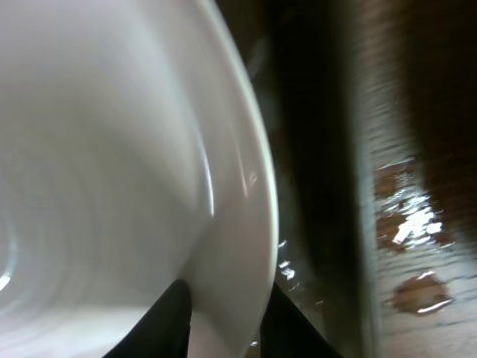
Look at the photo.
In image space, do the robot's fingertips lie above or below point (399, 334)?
In the image, the robot's fingertips are above point (399, 334).
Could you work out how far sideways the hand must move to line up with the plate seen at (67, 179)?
That's 42 millimeters to the left.
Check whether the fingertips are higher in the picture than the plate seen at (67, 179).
No.
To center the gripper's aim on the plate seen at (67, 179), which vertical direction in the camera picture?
Up from the camera's view.
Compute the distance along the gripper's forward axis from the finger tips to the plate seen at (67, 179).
About 6 millimeters, forward only.
